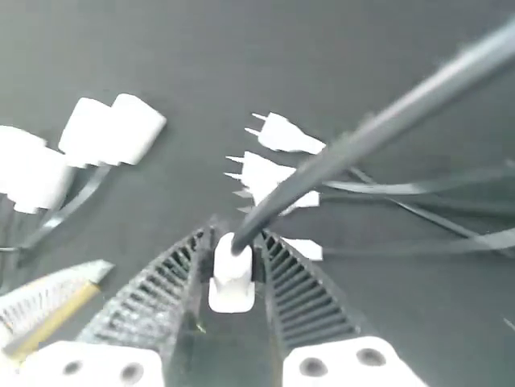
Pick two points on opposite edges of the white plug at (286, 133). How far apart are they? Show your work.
Actual span ≈ 2.1 cm
Endpoints: (278, 150), (291, 124)
Apparent span = sqrt((291 - 278)^2 + (150 - 124)^2) = 29 px
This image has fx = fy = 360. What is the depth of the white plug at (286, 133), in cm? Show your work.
Distance = focal length * actual span / apparent span = 360 * 2.1 / 29 = 26.1 cm
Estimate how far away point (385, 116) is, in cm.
6.6
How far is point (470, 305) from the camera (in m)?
0.217
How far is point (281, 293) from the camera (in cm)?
10.0
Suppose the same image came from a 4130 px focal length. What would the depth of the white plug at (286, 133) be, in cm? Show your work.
Distance = focal length * actual span / apparent span = 4130 * 2.1 / 29 = 299.1 cm
